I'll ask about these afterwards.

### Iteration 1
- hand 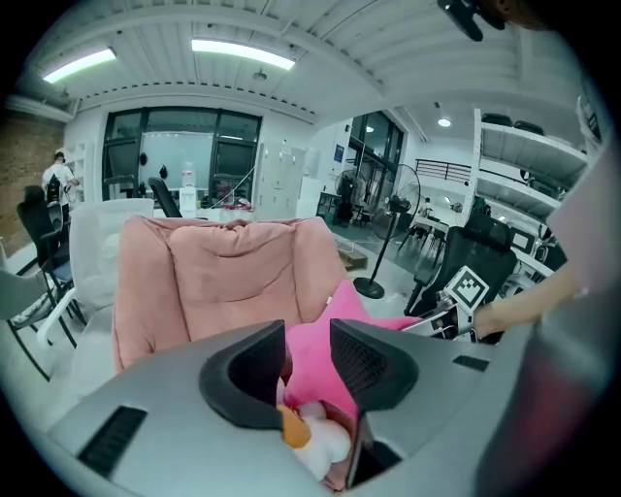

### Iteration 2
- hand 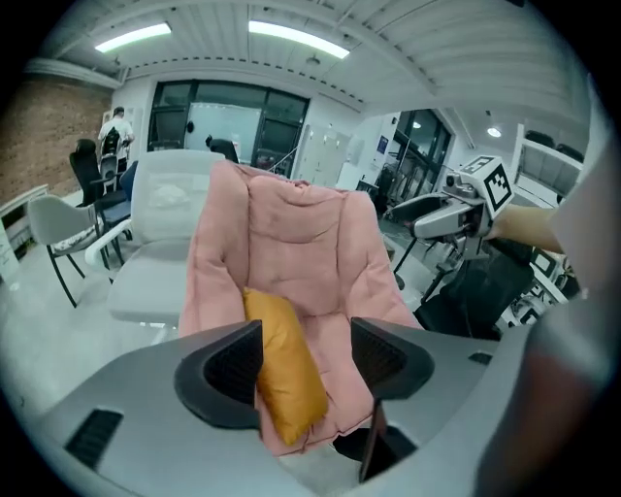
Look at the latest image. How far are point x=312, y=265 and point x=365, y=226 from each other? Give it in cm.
Roughly 22.4 cm.
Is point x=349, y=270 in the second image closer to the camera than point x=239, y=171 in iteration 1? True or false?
True.
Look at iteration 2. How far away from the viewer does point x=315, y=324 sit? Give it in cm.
Roughly 46.3 cm.
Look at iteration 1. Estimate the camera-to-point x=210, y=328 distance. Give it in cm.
Roughly 31.5 cm.
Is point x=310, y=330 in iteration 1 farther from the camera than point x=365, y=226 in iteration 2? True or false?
False.
